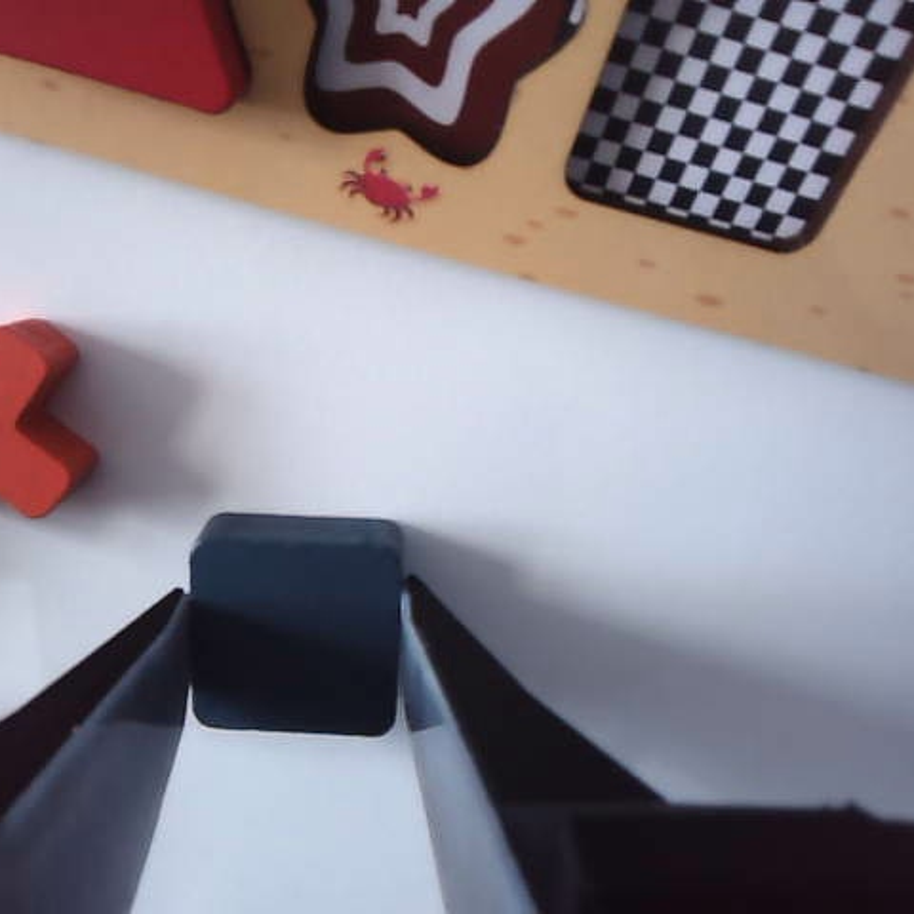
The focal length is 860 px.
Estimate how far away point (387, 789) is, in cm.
15.1
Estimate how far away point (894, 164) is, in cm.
10.7
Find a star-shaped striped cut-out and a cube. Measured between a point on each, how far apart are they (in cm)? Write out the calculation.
Star-shaped striped cut-out: at (438, 65), depth ≈ 11.0 cm
Cube: at (296, 619), depth ≈ 11.7 cm
Difference in the image plane ≈ 7.4 cm
Depth difference = 11.7 - 11.0 = 0.7 cm
Straight-line distance = sqrt(difference in the image plane^2 + depth difference^2) = sqrt(7.4^2 + 0.7^2) = 7.4 cm
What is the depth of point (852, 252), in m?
0.11
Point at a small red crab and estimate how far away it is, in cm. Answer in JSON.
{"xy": [391, 185], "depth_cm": 11.6}
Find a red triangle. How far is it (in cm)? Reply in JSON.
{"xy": [107, 37], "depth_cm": 10.3}
